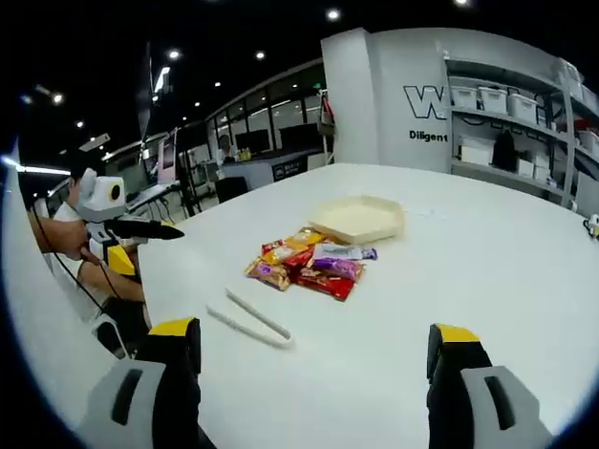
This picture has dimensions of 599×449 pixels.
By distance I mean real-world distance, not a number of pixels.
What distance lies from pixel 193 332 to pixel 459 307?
0.945 feet

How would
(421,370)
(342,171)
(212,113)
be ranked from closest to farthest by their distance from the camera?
(421,370)
(342,171)
(212,113)

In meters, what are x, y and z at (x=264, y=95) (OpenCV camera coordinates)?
(-0.865, -3.031, 3.979)

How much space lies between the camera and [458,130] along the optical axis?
1.70m

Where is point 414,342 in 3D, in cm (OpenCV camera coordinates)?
(12.4, 12.9, 16.7)

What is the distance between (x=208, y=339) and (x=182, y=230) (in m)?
0.47

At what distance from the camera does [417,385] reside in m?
0.12

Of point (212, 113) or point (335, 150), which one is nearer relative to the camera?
point (335, 150)

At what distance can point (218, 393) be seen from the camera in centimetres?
14.4

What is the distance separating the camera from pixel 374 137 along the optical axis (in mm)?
2287

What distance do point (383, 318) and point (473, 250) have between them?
9.69 inches

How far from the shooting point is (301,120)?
3689mm

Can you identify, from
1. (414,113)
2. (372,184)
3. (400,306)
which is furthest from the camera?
(414,113)

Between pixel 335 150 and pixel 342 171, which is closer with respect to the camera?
pixel 342 171

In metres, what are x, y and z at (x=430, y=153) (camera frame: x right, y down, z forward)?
(1.650, -0.936, 2.073)

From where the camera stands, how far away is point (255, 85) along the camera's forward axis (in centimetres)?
379.2

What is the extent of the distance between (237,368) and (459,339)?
21.3 centimetres

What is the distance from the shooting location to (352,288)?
26.3 cm

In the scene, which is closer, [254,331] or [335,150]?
[254,331]

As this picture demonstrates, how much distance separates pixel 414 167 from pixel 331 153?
1182 mm

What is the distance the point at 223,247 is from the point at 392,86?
9.282 feet

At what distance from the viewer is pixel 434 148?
201.4 centimetres

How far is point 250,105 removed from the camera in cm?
433.8
